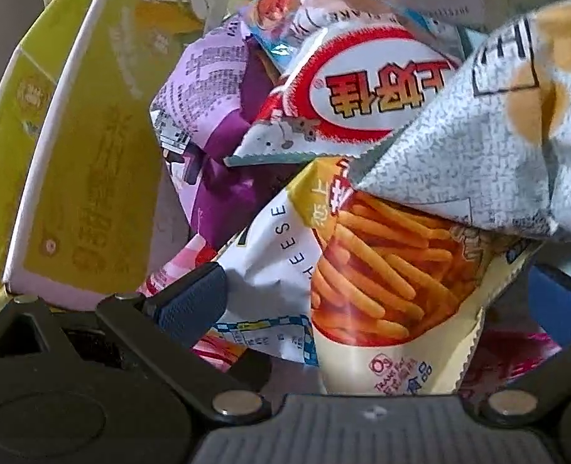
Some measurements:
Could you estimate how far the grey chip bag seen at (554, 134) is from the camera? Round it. Around 4 in.
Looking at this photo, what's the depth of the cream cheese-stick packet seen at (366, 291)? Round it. Its depth is about 5 in.
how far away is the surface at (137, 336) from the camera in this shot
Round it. The depth is 3 in.
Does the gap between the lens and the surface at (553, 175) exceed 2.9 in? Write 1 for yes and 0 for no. 1
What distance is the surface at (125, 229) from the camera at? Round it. Somewhere near 11 in.
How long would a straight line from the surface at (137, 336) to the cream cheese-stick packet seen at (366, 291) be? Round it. I get 2 in.
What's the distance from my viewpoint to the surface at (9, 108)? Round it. It's 17 in away.
